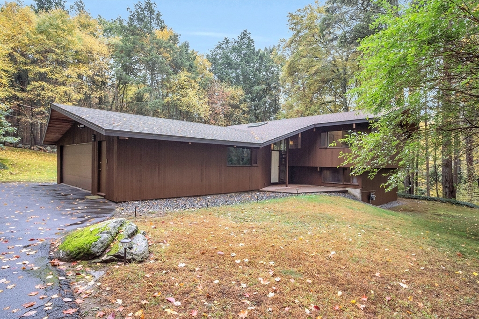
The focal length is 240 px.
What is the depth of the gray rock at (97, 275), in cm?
296.3
